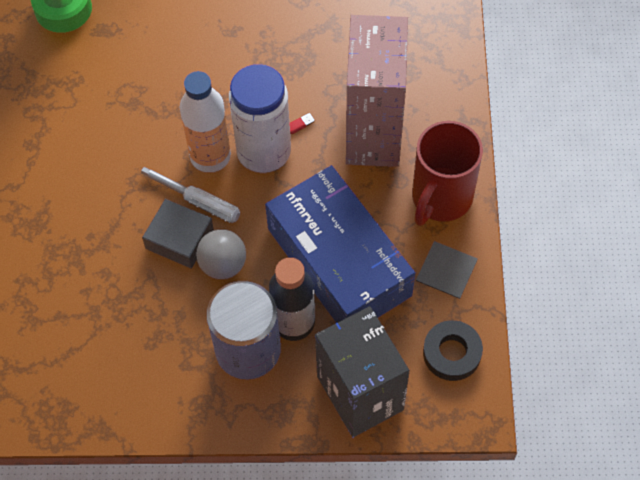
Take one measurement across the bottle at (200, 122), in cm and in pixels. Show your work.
True size ~ 4.8 cm
Edges: (183, 125), (225, 118)
Size in pixels = sqrt((225 - 183)**2 + (125 - 118)**2) = 43 px
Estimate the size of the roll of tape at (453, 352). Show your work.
True size ~ 6.9 cm
Edges: (453, 320), (453, 380)
Size in pixels = 380 - 320 = 60 px
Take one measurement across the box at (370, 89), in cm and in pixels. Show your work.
True size ~ 6.5 cm
Edges: (346, 89), (405, 91)
Size in pixels = sqrt((405 - 346)**2 + (91 - 89)**2) = 59 px
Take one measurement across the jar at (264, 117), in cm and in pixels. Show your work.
True size ~ 6.4 cm
Edges: (232, 120), (288, 116)
Size in pixels = sqrt((288 - 232)**2 + (120 - 116)**2) = 56 px
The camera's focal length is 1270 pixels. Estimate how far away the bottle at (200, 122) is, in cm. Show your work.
Distance = focal length * true size / size in pixels = 1270 * 4.8 / 43 = 141.8 cm
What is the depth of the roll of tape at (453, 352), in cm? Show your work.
Distance = focal length * true size / size in pixels = 1270 * 6.9 / 60 = 146.1 cm
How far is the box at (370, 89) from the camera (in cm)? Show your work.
Distance = focal length * true size / size in pixels = 1270 * 6.5 / 59 = 139.9 cm
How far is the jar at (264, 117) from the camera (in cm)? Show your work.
Distance = focal length * true size / size in pixels = 1270 * 6.4 / 56 = 145.1 cm
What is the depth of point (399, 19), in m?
1.424
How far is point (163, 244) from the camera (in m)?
1.460
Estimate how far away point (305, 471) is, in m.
2.021
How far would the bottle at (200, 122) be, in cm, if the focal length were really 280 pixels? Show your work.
Distance = focal length * true size / size in pixels = 280 * 4.8 / 43 = 31.3 cm
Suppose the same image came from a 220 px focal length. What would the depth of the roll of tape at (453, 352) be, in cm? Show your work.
Distance = focal length * true size / size in pixels = 220 * 6.9 / 60 = 25.3 cm
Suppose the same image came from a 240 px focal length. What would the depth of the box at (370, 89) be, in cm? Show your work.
Distance = focal length * true size / size in pixels = 240 * 6.5 / 59 = 26.4 cm
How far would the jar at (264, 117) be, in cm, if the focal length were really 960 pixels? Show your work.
Distance = focal length * true size / size in pixels = 960 * 6.4 / 56 = 109.7 cm
